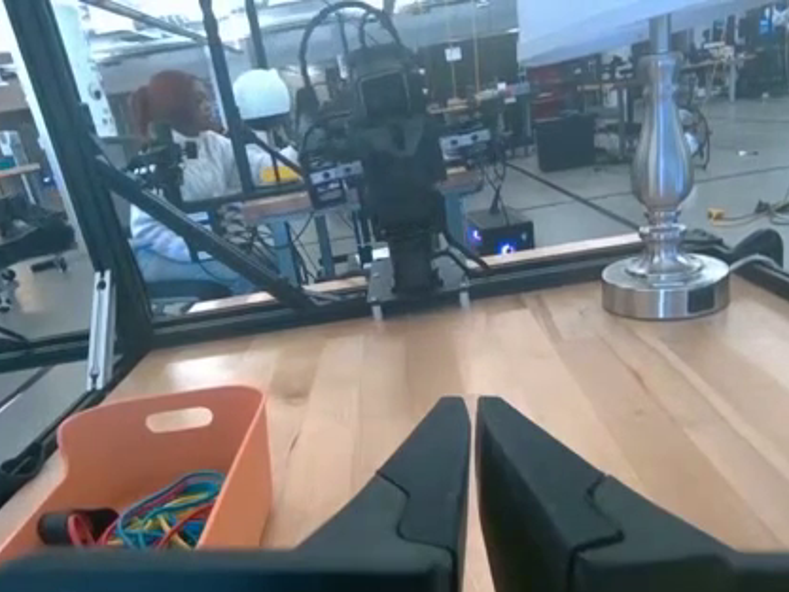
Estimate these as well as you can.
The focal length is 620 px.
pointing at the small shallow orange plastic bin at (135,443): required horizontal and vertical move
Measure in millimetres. Approximately 193 mm left and 153 mm down.
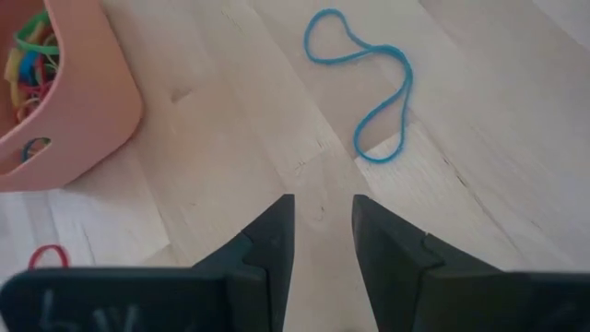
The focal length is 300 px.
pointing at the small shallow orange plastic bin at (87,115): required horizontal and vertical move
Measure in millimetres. Approximately 143 mm left and 19 mm up.
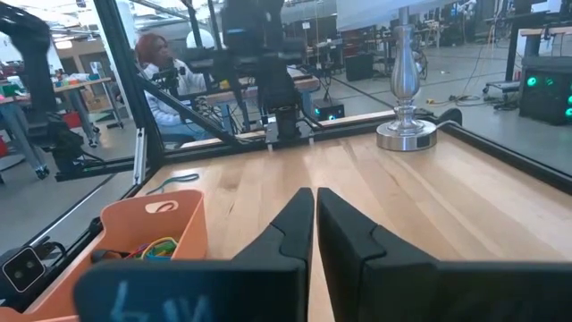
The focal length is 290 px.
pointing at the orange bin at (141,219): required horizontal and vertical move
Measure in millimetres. Approximately 214 mm left and 166 mm down.
